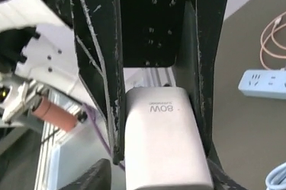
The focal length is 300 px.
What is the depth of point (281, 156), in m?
0.467
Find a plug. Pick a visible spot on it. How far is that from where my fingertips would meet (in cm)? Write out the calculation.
Where the fingertips would meet: at (154, 163), depth ≈ 14.9 cm
Plug: at (166, 182), depth ≈ 10.2 cm
Forward = object depth - fingertip depth = 10.2 - 14.9 = -4.7 cm
Right of the fingertips ≈ 0.5 cm
Down from the fingertips ≈ 0.0 cm
Straight-line distance = √(forward² + right² + down²) = √((-4.7)² + 0.5² + 0.0²) = 4.7 cm
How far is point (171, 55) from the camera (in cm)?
18.6
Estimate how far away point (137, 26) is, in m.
0.170
